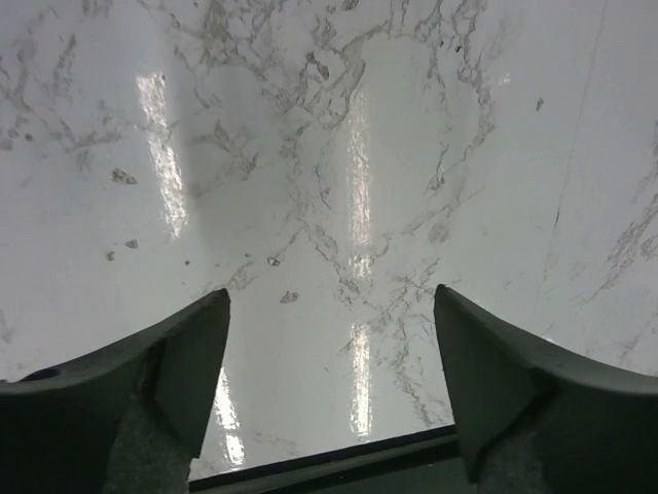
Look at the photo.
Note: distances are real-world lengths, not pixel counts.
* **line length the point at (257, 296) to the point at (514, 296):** 7 in.
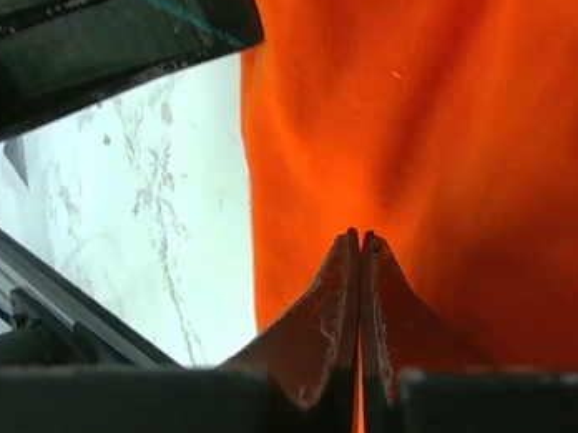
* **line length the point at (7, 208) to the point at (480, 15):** 25 in.
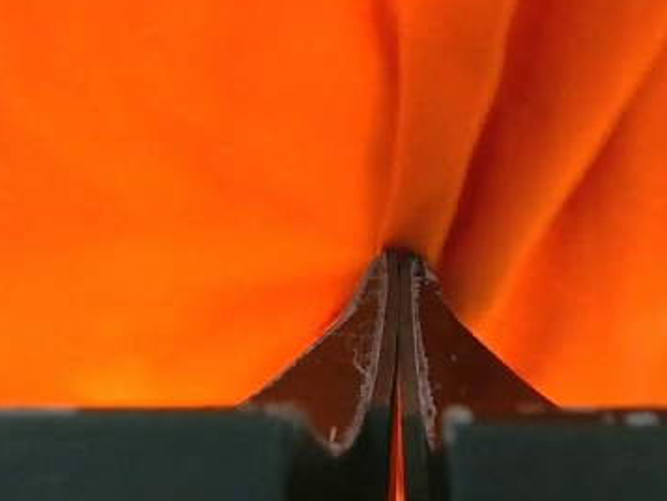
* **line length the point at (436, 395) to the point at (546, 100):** 3 in.
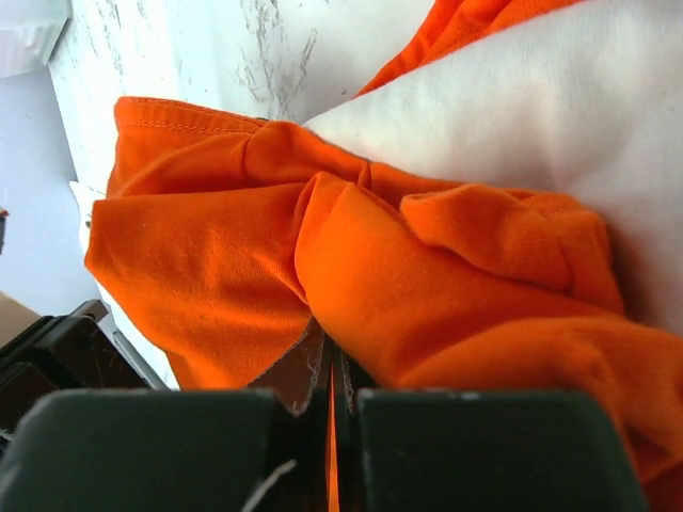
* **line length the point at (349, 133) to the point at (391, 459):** 4 in.
